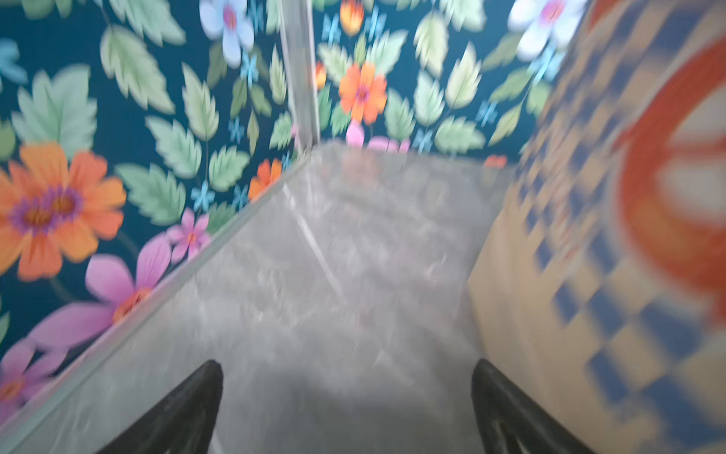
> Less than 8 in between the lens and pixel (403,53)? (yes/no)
no
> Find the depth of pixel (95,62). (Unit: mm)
207
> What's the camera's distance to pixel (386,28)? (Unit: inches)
15.5
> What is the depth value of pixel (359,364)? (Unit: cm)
17.9
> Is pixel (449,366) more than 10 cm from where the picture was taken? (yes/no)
yes
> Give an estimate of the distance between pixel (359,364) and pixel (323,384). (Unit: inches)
1.1
